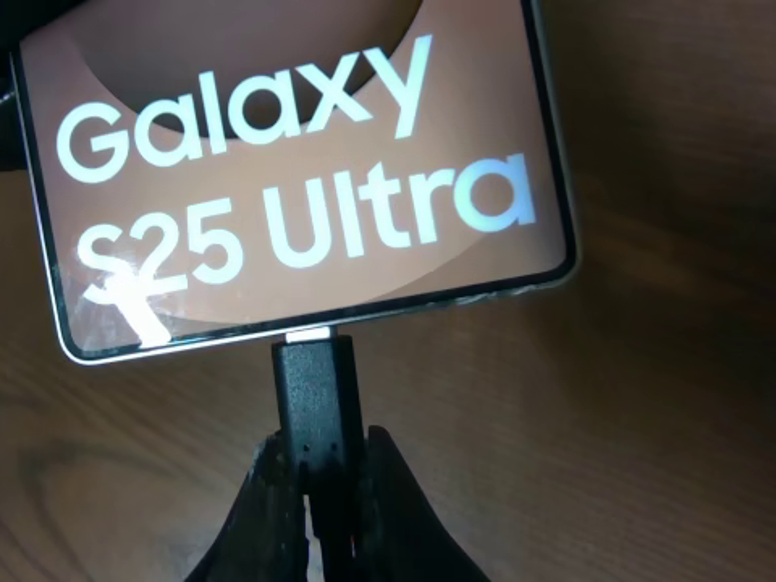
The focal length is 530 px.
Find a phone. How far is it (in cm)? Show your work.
Position in the image: (293, 152)
Endpoints: (34, 192), (554, 104)
Span in pixels = √((554 − 34)² + (192 − 104)²) = 527 px
Physical span ≈ 7.6 cm
Distance = focal length × physical span / span in pixels = 530 × 7.6 / 527 = 7.6 cm
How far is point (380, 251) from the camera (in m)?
0.073
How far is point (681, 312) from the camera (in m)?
0.253
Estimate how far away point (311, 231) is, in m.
0.074
